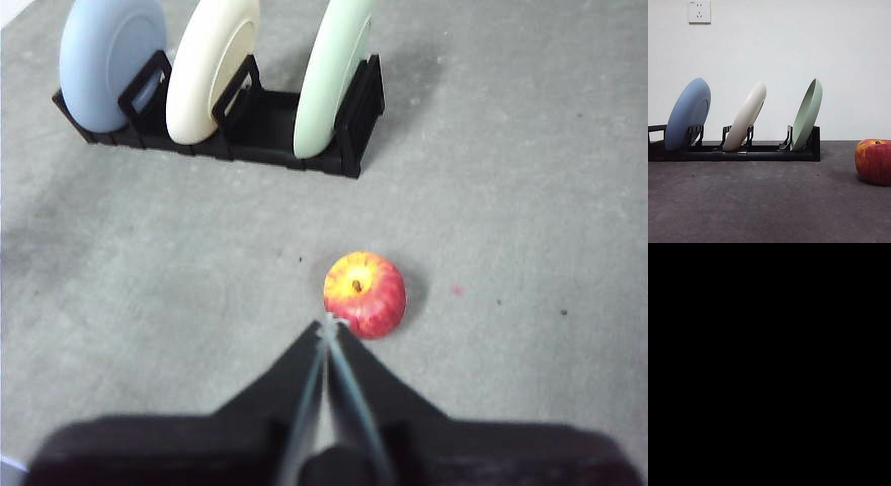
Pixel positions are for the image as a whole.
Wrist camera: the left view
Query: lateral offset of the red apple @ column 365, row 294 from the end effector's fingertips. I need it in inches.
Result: right: 1.1 in
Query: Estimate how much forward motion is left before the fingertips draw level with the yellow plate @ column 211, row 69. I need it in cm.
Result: 36.4 cm
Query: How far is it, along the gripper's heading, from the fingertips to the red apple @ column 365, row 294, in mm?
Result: 216 mm
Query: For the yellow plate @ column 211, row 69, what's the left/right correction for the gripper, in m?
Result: left: 0.117 m
